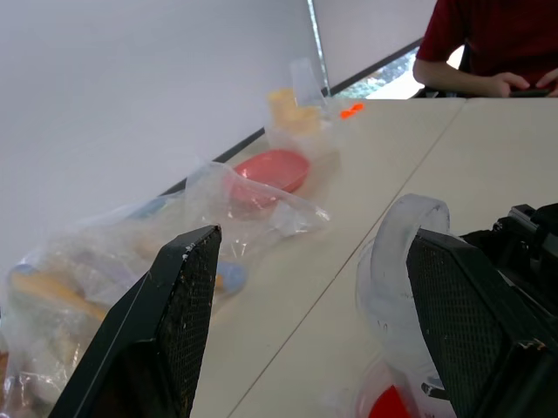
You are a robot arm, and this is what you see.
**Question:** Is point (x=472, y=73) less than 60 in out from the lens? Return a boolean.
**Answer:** true

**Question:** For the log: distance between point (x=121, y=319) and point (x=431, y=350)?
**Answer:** 2.8 in

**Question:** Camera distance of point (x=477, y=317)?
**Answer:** 2.6 in

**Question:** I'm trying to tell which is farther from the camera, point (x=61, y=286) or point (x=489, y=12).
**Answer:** point (x=489, y=12)

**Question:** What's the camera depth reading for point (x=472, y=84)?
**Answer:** 36.9 in

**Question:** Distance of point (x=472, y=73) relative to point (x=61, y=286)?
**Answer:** 45.8 in

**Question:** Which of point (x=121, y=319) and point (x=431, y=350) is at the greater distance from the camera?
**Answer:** point (x=431, y=350)

